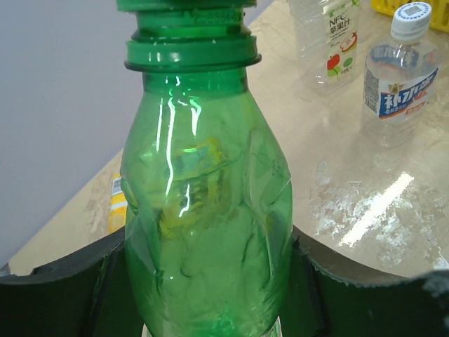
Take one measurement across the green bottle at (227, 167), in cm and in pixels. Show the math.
True size ~ 4.9 cm
Endpoints: (121, 169), (287, 166)
Size in the image = sqrt((287 - 121)**2 + (169 - 166)**2) = 166 px
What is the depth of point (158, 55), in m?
0.064
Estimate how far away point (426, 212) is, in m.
0.347
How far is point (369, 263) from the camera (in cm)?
34.5
